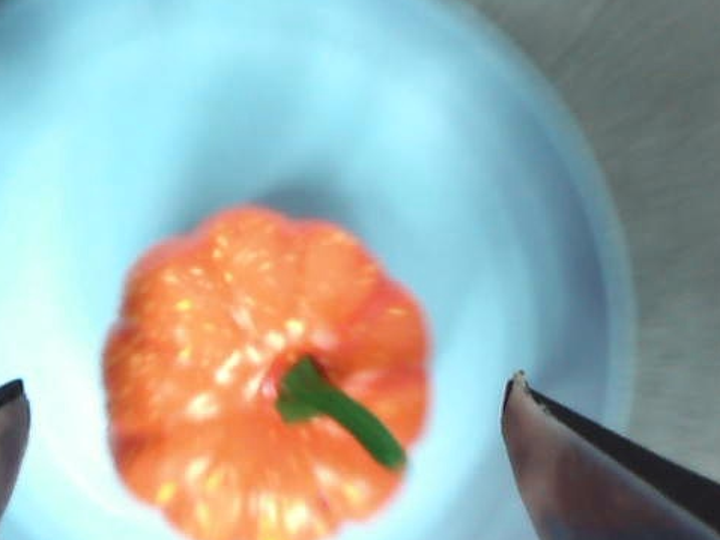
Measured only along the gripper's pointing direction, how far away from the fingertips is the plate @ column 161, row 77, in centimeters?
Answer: 8.0
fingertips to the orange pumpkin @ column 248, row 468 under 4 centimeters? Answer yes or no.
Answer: yes
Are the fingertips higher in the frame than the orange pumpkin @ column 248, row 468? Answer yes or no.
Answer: yes
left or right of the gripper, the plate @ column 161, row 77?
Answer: left
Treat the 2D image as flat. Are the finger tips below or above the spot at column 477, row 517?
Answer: above
